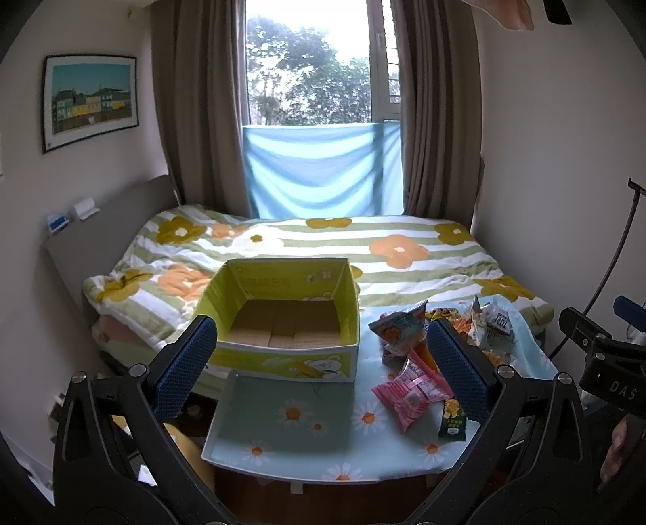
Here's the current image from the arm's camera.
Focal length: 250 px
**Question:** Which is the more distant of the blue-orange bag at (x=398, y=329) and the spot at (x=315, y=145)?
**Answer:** spot at (x=315, y=145)

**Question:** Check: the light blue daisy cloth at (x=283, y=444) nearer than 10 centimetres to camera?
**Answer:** Nope.

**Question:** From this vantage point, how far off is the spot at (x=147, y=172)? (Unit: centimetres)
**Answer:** 131.3

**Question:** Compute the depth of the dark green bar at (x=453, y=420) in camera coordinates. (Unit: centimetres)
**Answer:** 30.1

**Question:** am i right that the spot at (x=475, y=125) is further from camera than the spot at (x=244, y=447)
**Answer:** Yep.

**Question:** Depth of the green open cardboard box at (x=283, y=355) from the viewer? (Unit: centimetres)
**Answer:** 34.9

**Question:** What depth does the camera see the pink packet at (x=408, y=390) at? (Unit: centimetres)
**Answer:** 31.5

